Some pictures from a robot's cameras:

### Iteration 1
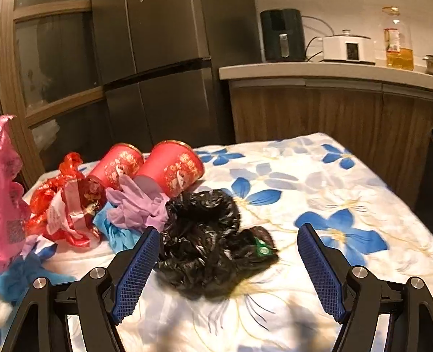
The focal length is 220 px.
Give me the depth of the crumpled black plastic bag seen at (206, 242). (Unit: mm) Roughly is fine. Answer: About 152 mm.
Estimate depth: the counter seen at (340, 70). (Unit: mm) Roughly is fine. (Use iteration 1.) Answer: About 608 mm.
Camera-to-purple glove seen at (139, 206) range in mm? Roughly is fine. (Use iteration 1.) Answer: About 216 mm.

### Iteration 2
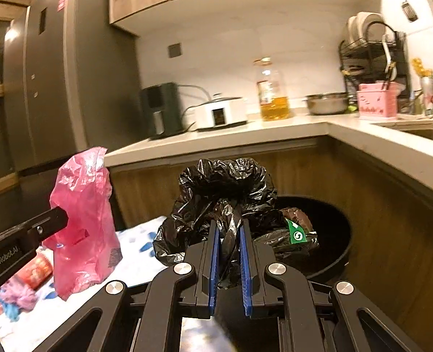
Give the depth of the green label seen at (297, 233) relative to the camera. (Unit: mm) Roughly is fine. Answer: About 132 mm.
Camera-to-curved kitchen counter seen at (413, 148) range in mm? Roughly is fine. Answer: About 238 mm.

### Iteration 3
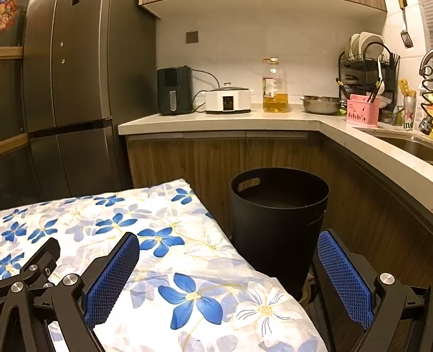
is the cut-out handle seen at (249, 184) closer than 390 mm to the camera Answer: No.
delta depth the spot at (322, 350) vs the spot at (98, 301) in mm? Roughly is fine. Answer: About 121 mm.
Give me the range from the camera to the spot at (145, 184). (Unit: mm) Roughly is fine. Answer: About 1157 mm.
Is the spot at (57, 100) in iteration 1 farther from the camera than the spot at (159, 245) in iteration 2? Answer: Yes.
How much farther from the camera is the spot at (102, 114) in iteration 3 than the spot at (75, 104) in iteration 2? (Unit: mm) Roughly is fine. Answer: 130 mm.
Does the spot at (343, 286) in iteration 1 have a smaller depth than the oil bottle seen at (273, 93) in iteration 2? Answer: Yes.
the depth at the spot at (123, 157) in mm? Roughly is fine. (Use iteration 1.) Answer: About 316 mm.
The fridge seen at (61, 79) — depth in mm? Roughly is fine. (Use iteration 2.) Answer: About 710 mm.
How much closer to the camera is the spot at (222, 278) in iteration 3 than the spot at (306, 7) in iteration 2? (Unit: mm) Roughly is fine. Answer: 686 mm.
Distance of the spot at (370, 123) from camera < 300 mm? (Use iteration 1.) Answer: No.
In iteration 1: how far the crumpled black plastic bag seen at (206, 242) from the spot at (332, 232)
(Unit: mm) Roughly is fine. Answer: About 130 mm.
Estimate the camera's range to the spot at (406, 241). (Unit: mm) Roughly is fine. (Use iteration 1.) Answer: About 159 mm.
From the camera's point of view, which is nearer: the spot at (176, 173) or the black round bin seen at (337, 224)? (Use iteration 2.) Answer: The black round bin seen at (337, 224).
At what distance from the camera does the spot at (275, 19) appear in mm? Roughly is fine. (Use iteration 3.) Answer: About 1210 mm.
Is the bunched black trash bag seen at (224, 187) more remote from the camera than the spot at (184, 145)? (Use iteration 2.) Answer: No.
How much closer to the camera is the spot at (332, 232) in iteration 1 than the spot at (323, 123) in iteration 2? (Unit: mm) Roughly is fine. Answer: 518 mm.
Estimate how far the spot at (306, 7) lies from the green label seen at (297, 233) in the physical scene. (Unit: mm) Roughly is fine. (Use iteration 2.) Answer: About 1507 mm.
